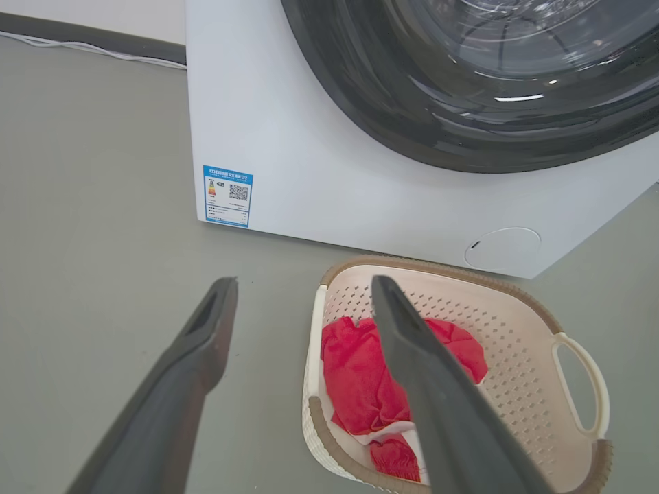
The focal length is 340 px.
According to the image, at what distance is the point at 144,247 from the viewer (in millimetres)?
522

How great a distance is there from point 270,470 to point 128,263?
0.360 metres

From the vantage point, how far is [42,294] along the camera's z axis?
0.428 meters

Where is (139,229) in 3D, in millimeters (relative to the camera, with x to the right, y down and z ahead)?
(-316, -30, 540)

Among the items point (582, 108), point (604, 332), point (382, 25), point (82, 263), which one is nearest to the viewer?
point (382, 25)

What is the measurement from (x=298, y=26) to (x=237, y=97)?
0.400 ft

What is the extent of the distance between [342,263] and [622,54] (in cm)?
37.6

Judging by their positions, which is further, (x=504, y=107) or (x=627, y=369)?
(x=627, y=369)

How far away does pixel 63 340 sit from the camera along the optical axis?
400mm

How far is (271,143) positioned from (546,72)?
1.094 ft

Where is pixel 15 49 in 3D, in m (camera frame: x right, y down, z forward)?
(-0.754, -0.479, 0.742)

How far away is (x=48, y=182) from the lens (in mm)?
545

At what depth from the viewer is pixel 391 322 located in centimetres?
9.0

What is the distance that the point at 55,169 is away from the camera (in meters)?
0.565

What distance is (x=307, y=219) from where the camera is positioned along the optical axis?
575mm

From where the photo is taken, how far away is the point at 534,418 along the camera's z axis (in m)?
0.402

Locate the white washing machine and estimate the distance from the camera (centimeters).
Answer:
(311, 172), 49.9 centimeters

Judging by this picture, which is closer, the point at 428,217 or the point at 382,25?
the point at 382,25
